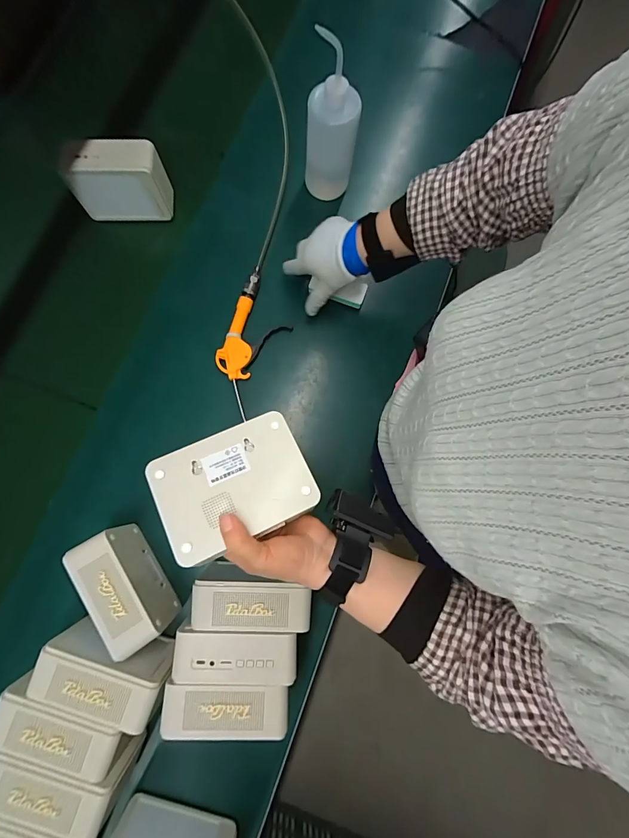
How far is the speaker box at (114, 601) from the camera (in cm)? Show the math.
Opposite edges: (95, 535), (151, 641)
Actual size ≈ 15.0 cm
Apparent size = sqrt((151 - 95)^2 + (641 - 535)^2) = 120 px
Focal length ≈ 360 px
Depth = focal length * actual size / apparent size = 360 * 15.0 / 120 = 45.0 cm
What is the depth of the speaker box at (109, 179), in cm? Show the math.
Opposite edges: (63, 179), (170, 180)
Actual size ≈ 16.9 cm
Apparent size = sqrt((170 - 63)^2 + (180 - 179)^2) = 107 px
Depth = focal length * actual size / apparent size = 360 * 16.9 / 107 = 56.9 cm
